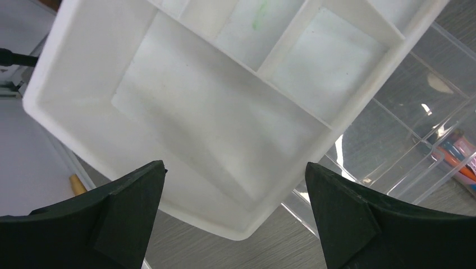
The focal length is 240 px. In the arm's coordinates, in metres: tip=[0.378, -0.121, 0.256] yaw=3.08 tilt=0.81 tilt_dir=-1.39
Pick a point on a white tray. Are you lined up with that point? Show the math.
White tray: pixel (220, 87)
Where the gripper would land, going straight down: (245, 154)
Error right in the picture: about -0.018 m
Error up in the picture: about 0.051 m
Picture right, in the arm's axes = (cos(yaw), sin(yaw)) = (cos(3.08), sin(3.08)) = (-0.998, 0.062)
Picture up, in the arm's axes = (-sin(yaw), cos(yaw)) = (-0.062, -0.998)
Move = error right * picture right + error up * picture up = -0.018 * (-0.998, 0.062) + 0.051 * (-0.062, -0.998) = (0.015, -0.052) m
New position = tip + move = (0.378, -0.121) + (0.015, -0.052) = (0.393, -0.173) m
Length of the move = sqrt(0.015^2 + (-0.052)^2) = 0.054 m
Lined up (within 0.02 m)? 0.054 >= 0.02, so no
